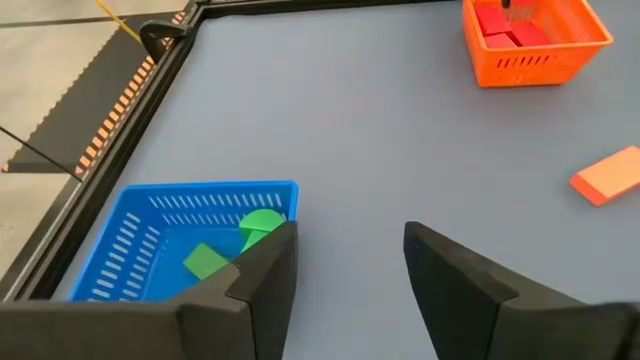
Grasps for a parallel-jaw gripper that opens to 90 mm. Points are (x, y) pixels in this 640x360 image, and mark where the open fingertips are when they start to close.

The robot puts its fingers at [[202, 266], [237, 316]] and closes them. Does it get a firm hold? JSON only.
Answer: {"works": false, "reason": "finger_hits_object"}

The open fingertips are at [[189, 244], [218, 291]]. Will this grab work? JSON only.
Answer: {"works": true}

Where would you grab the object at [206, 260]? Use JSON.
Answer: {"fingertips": [[187, 288], [227, 244]]}

